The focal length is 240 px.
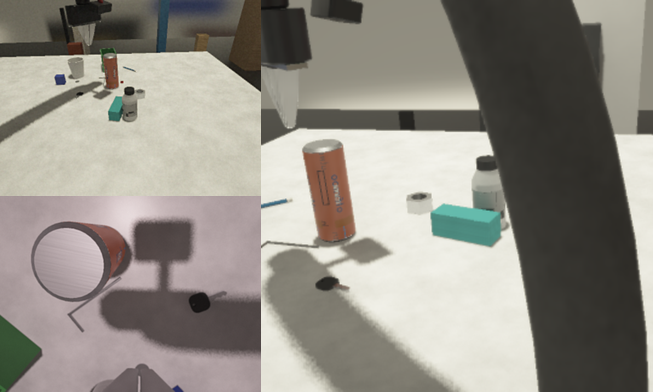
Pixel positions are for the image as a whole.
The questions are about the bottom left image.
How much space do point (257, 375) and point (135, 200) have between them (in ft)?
0.905

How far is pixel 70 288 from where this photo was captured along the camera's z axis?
15.6 cm

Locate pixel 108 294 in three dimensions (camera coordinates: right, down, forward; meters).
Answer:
(-0.028, 0.001, 0.296)

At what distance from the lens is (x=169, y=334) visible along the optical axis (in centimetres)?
30.6

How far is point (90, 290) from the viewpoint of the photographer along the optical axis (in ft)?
0.510

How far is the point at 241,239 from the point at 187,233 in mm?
62

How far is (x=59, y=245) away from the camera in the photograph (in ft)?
0.489

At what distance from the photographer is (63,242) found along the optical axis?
0.487 ft

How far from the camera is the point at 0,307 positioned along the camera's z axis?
30.8 cm

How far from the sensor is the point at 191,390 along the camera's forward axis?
1.070ft

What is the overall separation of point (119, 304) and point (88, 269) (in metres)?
0.150

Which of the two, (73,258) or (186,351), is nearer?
(73,258)

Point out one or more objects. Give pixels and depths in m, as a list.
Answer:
- coin (141, 366): 0.318 m
- hex key (89, 300): 0.296 m
- can (76, 259): 0.151 m

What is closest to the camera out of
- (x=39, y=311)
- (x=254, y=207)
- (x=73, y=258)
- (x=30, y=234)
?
(x=73, y=258)

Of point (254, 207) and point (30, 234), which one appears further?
point (30, 234)

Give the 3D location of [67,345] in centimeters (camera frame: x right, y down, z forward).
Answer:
(-8.4, 6.8, 31.7)

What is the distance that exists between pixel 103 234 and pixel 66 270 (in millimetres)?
39

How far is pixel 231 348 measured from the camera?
30.6cm
